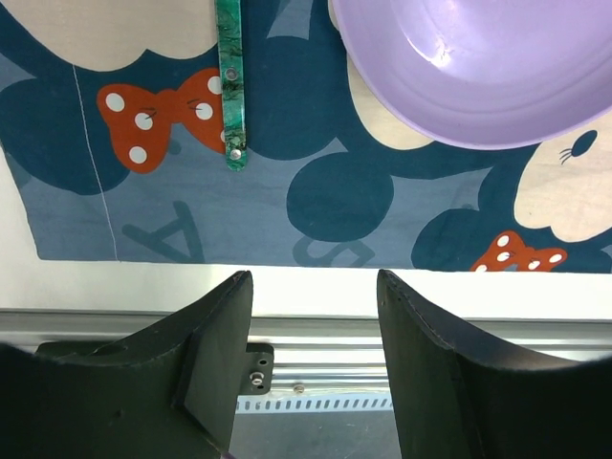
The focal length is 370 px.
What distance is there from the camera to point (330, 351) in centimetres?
35.9

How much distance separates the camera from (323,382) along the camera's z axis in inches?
15.10

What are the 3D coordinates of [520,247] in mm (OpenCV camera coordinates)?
(168, 14, 297)

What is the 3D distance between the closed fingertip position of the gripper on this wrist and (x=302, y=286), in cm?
15.6

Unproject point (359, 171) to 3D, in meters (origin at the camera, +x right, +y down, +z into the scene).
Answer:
(0.031, -0.038, 0.242)

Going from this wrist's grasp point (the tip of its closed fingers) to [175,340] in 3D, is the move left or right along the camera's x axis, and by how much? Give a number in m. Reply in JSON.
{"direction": "left", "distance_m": 0.029}

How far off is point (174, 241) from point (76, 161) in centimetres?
7.8

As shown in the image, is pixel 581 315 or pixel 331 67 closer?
pixel 331 67

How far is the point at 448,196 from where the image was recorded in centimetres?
26.1

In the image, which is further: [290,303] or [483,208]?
[290,303]

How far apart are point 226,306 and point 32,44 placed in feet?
0.577

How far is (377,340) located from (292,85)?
0.824 ft

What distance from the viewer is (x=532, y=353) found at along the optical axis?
0.065 metres

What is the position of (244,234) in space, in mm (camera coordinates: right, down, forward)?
(-47, 3, 263)

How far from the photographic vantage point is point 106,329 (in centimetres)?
30.4

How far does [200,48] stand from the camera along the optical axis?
18.9cm

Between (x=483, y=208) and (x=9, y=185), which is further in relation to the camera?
(x=483, y=208)

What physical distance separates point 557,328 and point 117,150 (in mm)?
425

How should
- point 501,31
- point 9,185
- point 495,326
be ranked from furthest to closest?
point 495,326 → point 9,185 → point 501,31

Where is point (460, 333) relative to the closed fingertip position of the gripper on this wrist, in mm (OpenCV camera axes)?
(32, 4, -67)

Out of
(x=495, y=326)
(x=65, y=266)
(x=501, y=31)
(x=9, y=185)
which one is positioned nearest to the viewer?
(x=501, y=31)

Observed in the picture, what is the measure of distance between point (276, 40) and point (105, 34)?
84 mm

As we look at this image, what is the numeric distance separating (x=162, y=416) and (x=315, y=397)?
36.6cm

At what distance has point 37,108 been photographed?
0.652ft

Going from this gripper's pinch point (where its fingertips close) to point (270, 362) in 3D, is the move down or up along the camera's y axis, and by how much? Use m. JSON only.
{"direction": "down", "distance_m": 0.106}

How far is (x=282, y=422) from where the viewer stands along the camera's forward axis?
1.397ft

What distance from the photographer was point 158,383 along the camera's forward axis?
61 mm
